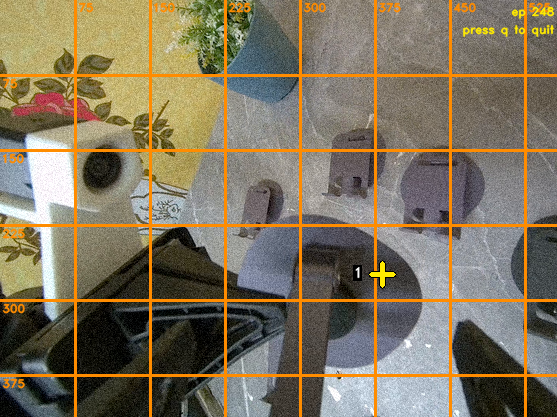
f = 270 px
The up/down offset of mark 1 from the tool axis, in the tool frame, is 0.007 m up.
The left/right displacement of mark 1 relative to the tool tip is 0.026 m right.
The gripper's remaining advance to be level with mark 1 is 0.022 m.
